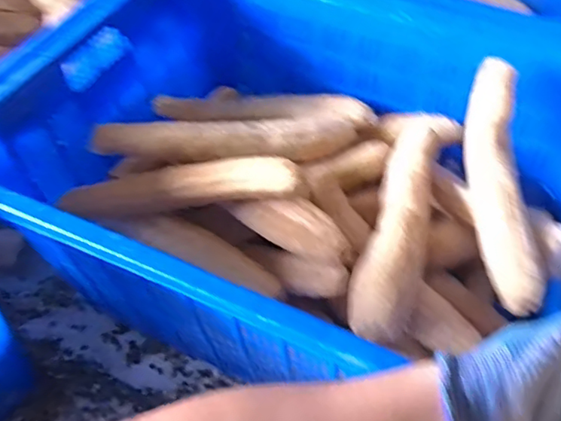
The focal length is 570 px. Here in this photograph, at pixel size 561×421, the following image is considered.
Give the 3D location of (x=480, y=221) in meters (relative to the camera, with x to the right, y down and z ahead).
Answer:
(0.281, 0.015, 0.787)

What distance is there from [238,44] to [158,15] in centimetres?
18.5

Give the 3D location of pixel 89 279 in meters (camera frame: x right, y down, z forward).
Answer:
(-0.280, 0.100, 0.882)

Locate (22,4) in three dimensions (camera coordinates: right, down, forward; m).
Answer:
(-0.524, -0.425, 1.202)

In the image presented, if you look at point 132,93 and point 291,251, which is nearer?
point 291,251

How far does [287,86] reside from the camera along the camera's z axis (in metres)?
1.039

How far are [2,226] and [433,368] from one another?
2.920 feet

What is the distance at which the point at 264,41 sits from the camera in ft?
3.745

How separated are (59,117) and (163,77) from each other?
22.7cm

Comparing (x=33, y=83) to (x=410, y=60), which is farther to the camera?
(x=410, y=60)

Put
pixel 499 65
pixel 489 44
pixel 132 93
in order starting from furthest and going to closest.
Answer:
pixel 132 93 → pixel 489 44 → pixel 499 65

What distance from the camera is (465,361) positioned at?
0.391 m

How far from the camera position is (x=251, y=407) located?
0.371 meters

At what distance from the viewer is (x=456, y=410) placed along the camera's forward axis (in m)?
0.375

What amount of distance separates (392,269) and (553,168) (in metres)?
0.366

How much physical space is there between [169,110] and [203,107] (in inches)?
2.39

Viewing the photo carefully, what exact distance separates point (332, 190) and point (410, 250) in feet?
0.566

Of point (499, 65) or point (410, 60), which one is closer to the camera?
point (499, 65)

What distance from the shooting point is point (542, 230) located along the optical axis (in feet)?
2.440

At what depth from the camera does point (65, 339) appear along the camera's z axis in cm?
100.9

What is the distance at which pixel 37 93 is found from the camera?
32.87 inches

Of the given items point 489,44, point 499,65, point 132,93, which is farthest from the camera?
point 132,93

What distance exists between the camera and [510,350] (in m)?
0.389
